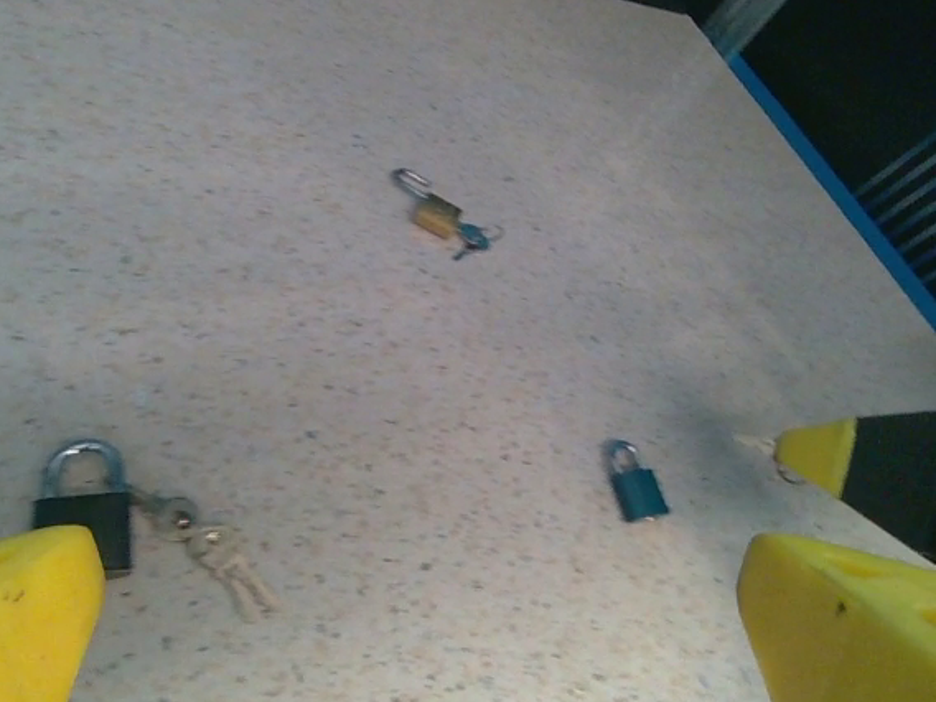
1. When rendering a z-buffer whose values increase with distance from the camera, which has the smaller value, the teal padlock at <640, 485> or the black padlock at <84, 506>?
the black padlock
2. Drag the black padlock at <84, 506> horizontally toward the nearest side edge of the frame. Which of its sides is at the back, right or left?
right
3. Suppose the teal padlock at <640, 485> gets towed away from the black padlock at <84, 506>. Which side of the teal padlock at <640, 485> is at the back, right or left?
left
